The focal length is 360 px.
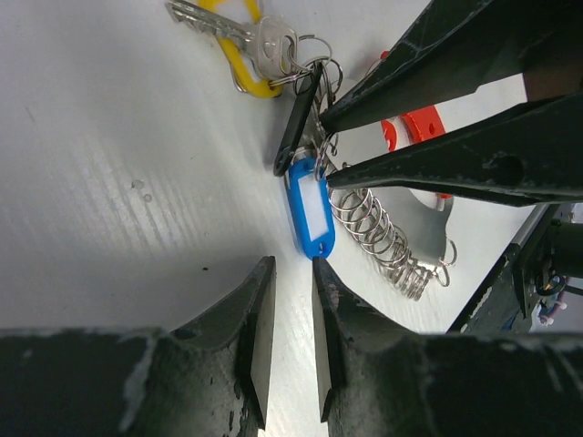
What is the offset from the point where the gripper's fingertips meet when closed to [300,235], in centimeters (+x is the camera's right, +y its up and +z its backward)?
(0.4, 1.1, -0.9)

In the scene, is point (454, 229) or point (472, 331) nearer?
point (454, 229)

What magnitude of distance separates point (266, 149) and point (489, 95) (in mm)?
241

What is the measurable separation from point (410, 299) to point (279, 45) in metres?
0.171

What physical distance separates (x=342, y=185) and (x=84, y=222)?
0.295 feet

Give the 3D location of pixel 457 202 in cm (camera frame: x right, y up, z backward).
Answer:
(12.1, 1.2, -26.8)

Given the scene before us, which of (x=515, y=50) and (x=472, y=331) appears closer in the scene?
(x=515, y=50)

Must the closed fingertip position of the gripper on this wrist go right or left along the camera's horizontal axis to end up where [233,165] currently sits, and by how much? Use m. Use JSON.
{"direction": "left", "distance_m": 0.022}

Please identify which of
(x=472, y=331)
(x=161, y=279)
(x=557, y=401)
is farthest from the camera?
(x=472, y=331)

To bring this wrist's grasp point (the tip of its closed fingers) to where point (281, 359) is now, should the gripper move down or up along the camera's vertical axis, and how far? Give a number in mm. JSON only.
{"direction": "down", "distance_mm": 44}

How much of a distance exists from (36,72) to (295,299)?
124 millimetres

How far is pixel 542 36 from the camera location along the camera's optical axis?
0.338 ft

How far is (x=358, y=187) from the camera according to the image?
13.9 centimetres

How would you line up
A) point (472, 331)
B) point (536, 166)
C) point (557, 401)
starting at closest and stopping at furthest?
point (557, 401) < point (536, 166) < point (472, 331)

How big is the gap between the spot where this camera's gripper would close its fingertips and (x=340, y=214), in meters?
0.043

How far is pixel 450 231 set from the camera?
263mm

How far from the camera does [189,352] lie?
0.131 feet

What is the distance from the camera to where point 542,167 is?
0.073m

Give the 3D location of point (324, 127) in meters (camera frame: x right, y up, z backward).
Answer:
(0.011, 0.037, -0.148)

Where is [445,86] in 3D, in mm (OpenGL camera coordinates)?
(51, 45, -121)

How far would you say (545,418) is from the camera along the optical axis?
0.029 metres

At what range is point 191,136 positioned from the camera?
0.124 meters

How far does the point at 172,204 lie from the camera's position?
0.121m

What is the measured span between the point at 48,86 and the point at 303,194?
0.096m

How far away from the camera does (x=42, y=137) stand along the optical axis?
0.314 feet

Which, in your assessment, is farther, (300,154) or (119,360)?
(300,154)

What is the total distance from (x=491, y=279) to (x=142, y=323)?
1.027 feet
